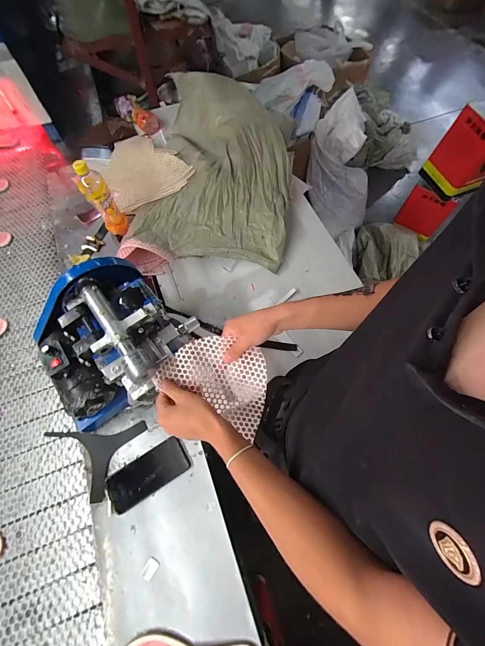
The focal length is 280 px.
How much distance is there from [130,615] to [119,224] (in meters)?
0.891

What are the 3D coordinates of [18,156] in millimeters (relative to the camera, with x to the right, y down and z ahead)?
(-796, -595, 988)

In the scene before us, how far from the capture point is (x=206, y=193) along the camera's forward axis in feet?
2.602

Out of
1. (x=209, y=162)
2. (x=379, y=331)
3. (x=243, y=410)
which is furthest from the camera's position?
(x=209, y=162)

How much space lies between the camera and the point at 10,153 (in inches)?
39.01

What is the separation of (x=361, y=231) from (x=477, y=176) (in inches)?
21.32

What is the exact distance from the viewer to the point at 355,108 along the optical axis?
135.1 centimetres

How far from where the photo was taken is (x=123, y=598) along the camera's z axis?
1.653ft

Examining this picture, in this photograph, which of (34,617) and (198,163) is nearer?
(34,617)

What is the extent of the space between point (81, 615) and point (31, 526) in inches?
7.56

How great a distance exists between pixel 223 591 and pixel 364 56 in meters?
2.629

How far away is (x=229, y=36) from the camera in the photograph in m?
1.563

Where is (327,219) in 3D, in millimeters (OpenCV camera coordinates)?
(469, -572, 1533)

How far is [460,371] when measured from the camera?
0.607 feet

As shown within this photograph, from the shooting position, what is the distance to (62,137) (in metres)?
0.982

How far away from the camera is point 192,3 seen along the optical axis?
912 mm

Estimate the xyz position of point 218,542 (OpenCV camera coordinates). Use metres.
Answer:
(-0.048, 0.434, 0.548)

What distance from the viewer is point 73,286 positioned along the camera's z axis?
50.2cm

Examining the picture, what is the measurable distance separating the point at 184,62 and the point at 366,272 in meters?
1.329

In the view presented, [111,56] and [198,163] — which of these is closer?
[198,163]

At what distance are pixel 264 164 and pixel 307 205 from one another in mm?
185

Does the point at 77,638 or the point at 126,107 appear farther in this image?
the point at 126,107

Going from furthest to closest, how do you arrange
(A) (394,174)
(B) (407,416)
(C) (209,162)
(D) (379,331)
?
(A) (394,174), (C) (209,162), (D) (379,331), (B) (407,416)
